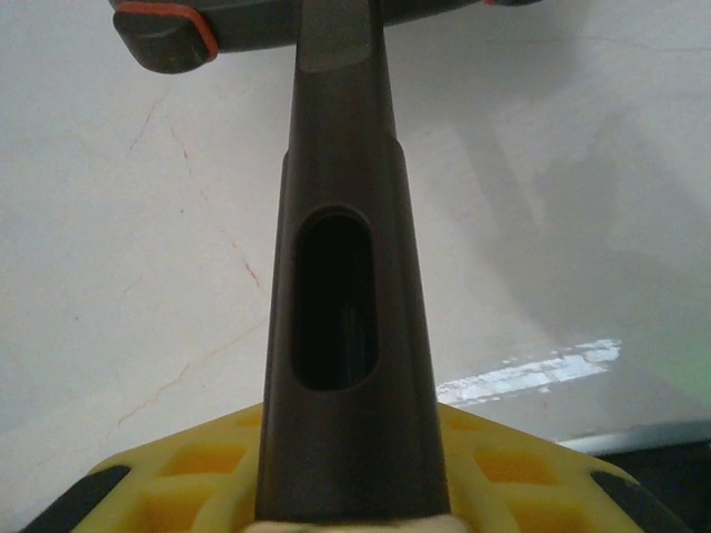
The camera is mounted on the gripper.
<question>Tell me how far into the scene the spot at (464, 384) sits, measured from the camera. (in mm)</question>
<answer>192 mm</answer>
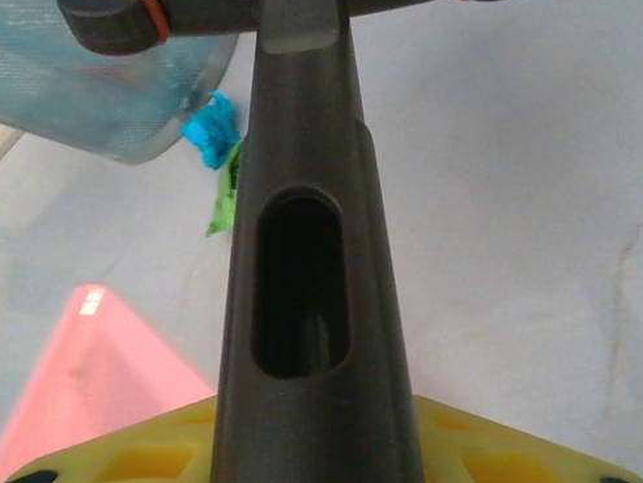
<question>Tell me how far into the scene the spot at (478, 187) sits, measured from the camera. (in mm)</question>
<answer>242 mm</answer>
